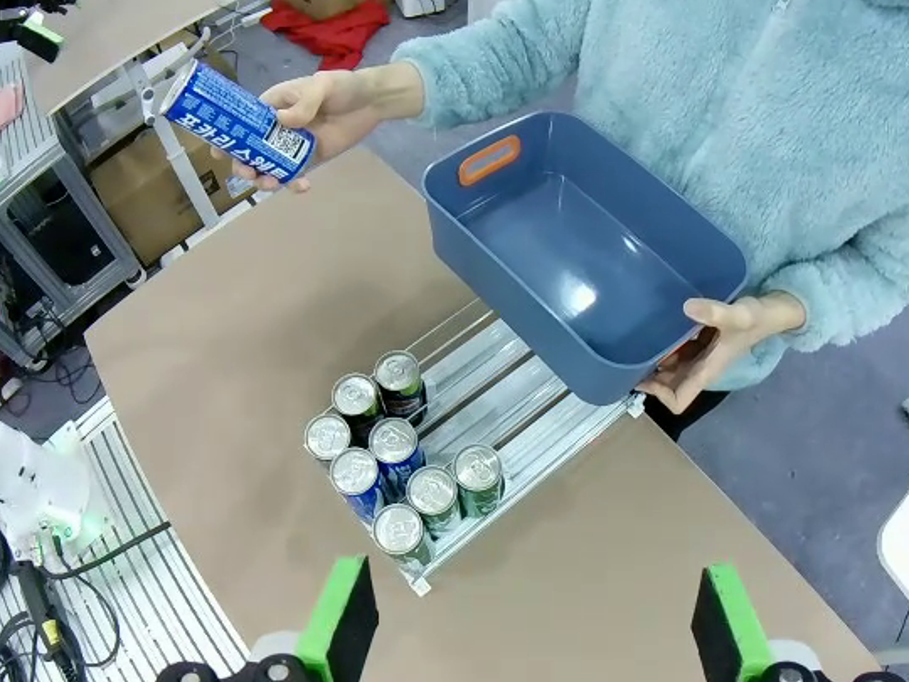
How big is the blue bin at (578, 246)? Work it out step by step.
Actual span ≈ 28.6 cm
Opposite edges: (478, 140), (679, 344)
Span in pixels = √((679 − 478)² + (344 − 140)²) = 286 px
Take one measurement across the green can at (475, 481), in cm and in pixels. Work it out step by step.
Actual span ≈ 4.7 cm
Opposite edges: (458, 485), (502, 475)
Span in pixels = √((502 − 458)² + (485 − 475)²) = 45 px
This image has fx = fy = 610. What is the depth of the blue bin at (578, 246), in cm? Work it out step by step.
Depth = focal length × actual span ÷ span in pixels = 610 × 28.6 ÷ 286 = 61.0 cm
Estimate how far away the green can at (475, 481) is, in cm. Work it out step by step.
Depth = focal length × actual span ÷ span in pixels = 610 × 4.7 ÷ 45 = 63.7 cm
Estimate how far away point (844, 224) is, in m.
0.533
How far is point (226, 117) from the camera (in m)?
0.390
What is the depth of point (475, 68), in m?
0.568
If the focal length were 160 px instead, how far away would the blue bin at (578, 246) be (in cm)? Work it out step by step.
Depth = focal length × actual span ÷ span in pixels = 160 × 28.6 ÷ 286 = 16.0 cm
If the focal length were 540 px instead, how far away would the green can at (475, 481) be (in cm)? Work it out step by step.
Depth = focal length × actual span ÷ span in pixels = 540 × 4.7 ÷ 45 = 56.4 cm
